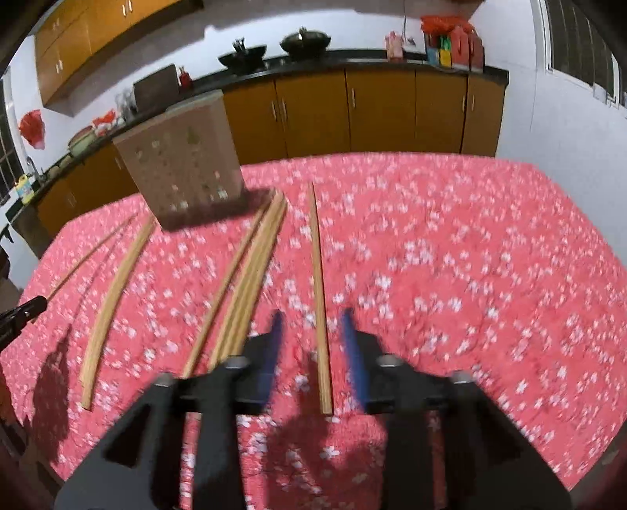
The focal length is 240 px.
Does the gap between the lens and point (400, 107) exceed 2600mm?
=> No
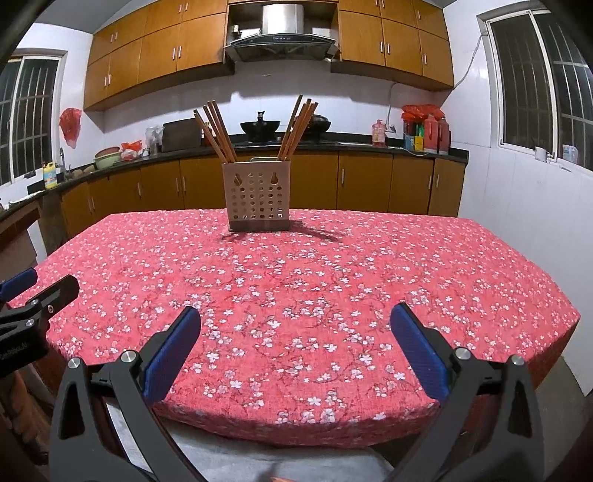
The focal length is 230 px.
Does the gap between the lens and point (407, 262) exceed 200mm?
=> Yes
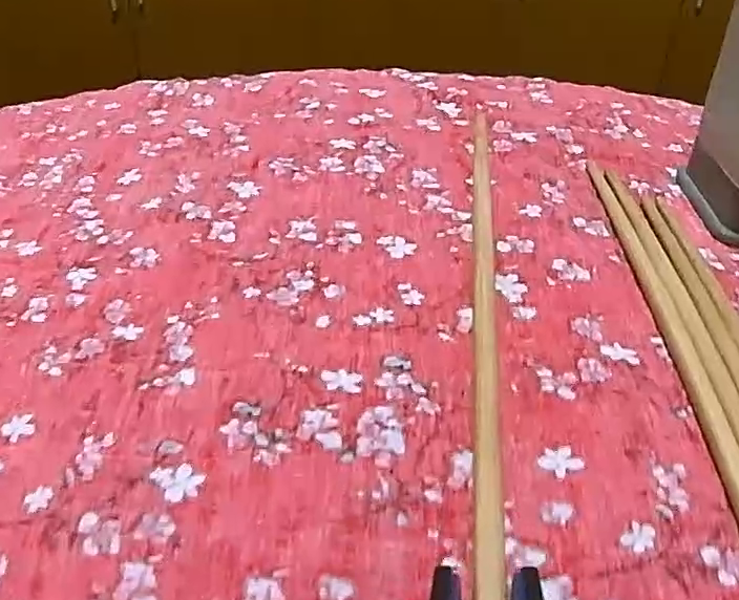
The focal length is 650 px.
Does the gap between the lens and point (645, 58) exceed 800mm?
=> Yes
